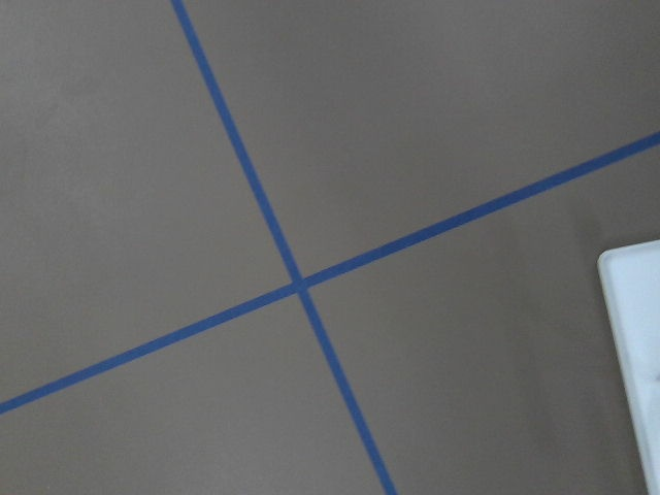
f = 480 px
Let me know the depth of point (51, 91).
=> 447mm.
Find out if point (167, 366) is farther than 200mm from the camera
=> Yes.
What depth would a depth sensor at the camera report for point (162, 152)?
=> 437mm.
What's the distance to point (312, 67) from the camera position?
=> 422mm.
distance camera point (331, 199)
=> 423mm.
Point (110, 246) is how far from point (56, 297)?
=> 73mm.
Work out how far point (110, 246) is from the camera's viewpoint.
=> 444mm.
